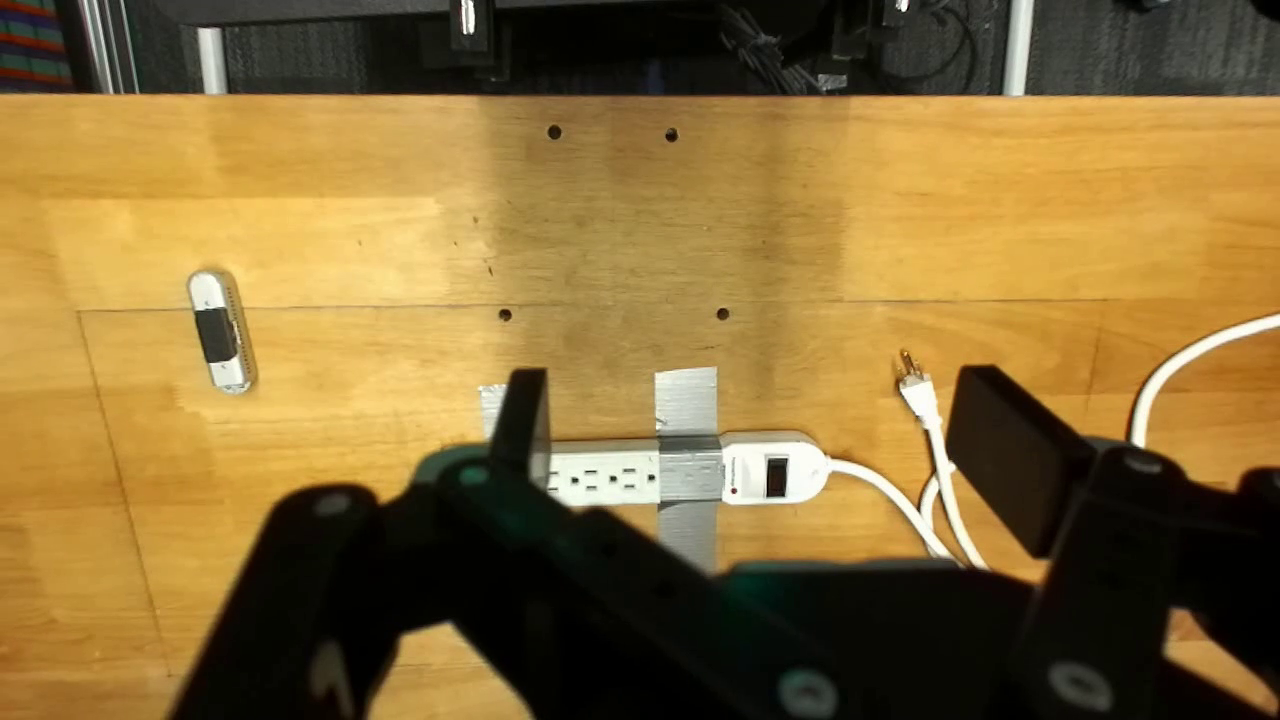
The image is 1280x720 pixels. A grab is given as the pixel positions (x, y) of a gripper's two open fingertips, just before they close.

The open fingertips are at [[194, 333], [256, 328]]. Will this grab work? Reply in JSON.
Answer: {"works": true}

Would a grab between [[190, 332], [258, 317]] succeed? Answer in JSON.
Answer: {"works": true}

